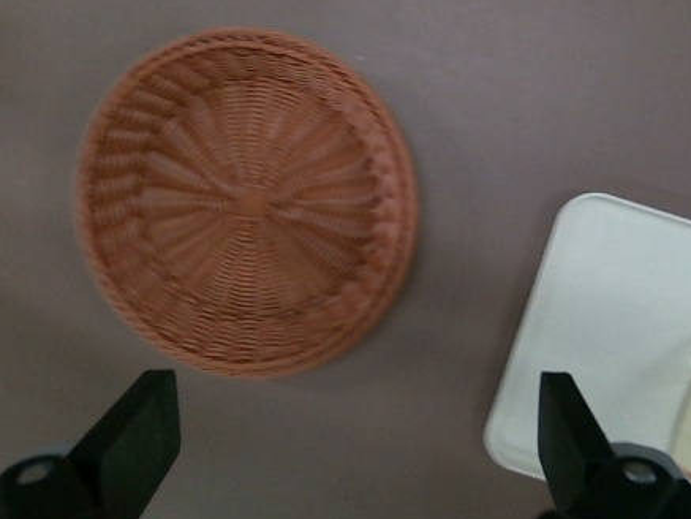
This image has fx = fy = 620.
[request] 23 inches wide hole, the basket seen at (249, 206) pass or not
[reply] Yes
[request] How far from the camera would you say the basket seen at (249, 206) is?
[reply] 55.4 centimeters
